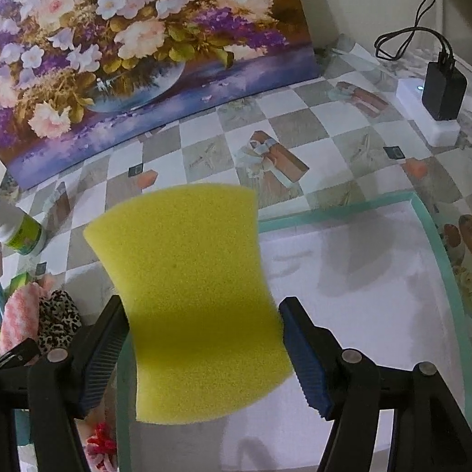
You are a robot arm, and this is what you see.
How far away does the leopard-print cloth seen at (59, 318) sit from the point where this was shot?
It's about 27.9 centimetres away.
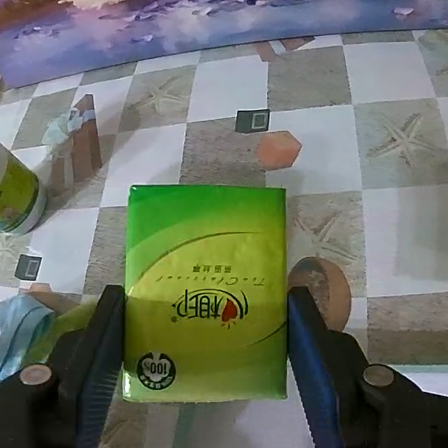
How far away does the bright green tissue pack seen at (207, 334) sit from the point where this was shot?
It's about 10.9 centimetres away.
